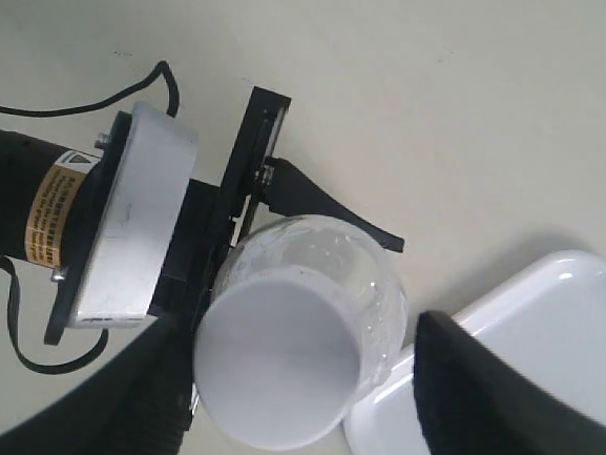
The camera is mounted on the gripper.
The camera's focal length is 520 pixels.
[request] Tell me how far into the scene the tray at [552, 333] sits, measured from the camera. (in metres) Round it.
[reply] Roughly 0.33 metres
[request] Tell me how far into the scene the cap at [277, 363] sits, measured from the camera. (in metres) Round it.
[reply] Roughly 0.10 metres
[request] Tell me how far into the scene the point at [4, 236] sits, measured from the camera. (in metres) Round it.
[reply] Roughly 0.22 metres
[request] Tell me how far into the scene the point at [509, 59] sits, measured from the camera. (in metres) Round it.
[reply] Roughly 0.39 metres
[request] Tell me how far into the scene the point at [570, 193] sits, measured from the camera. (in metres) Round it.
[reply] Roughly 0.35 metres
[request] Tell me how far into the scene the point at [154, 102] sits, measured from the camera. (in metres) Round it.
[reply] Roughly 0.42 metres
